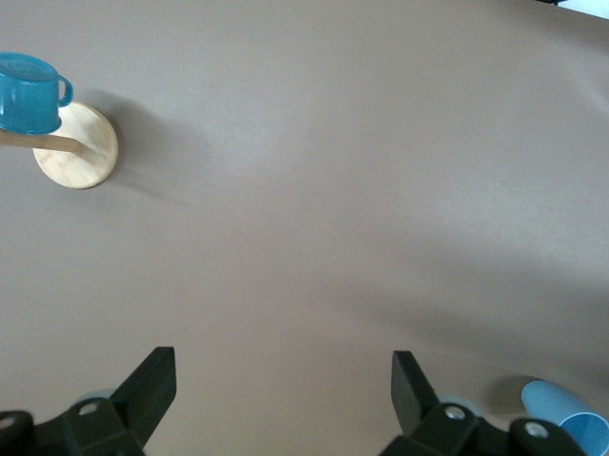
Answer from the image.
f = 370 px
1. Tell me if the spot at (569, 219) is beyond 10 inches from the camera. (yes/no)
Yes
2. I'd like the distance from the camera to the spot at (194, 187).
Around 577 millimetres
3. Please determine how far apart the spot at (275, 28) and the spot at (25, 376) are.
Around 716 millimetres
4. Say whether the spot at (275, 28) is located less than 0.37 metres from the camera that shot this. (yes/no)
No
